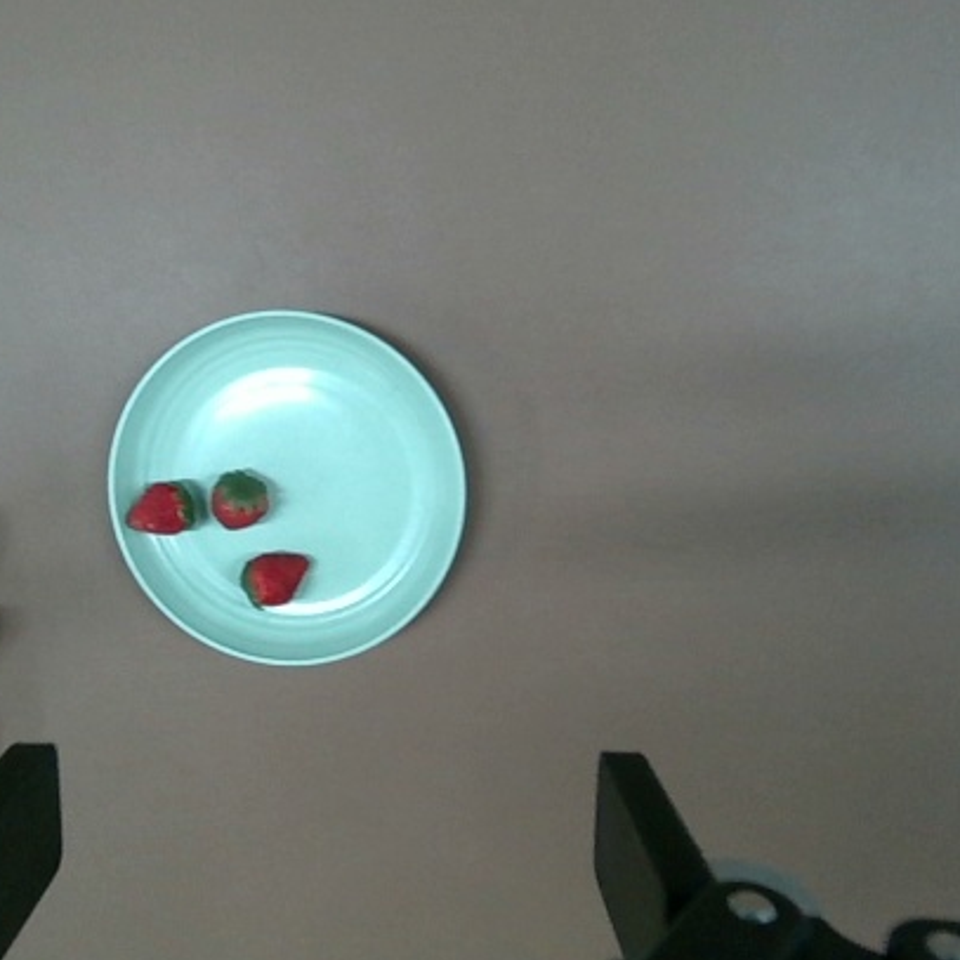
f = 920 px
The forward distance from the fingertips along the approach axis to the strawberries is 13 inches.
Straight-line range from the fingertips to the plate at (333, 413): 14 inches.
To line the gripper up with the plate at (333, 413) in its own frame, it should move 1 inch to the left and 2 inches up.
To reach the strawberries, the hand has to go left.
